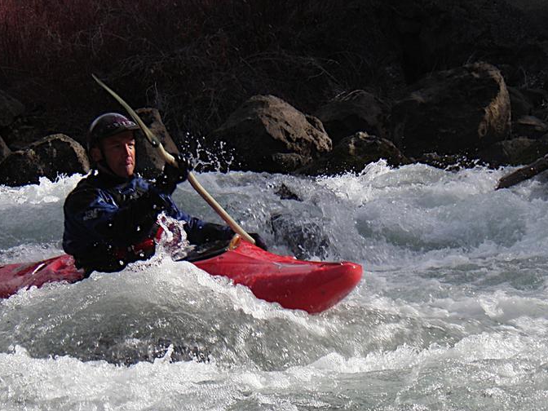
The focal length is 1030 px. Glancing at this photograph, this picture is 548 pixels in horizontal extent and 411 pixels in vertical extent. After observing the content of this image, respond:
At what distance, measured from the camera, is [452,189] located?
8206 mm

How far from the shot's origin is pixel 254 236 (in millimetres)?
5315

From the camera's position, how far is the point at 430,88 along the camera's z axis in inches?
409

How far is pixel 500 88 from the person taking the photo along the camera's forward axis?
10.2m

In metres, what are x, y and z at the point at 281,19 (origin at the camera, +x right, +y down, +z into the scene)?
(0.10, -2.42, 13.34)

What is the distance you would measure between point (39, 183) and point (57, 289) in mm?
4216

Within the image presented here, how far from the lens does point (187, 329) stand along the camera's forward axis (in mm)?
4267

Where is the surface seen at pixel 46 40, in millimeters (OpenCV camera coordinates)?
(-2889, -2100, 13009)

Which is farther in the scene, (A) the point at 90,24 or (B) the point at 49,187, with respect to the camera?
(A) the point at 90,24

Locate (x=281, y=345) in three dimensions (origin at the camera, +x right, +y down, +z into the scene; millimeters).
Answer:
(32, 577, 4235)

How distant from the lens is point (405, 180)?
28.8 feet

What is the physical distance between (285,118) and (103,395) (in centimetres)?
638

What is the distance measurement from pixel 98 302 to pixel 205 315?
1.59 ft

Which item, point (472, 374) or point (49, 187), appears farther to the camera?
point (49, 187)

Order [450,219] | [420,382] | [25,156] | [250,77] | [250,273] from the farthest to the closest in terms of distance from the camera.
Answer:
[250,77], [25,156], [450,219], [250,273], [420,382]

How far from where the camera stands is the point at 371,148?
9.35 metres

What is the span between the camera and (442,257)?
6.79 meters

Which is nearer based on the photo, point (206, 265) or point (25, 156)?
point (206, 265)

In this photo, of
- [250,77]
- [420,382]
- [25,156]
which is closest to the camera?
[420,382]

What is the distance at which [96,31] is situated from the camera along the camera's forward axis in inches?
506

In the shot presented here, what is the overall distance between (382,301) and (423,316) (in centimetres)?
39

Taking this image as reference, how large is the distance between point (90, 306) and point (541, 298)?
92.1 inches

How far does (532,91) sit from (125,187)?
8100mm
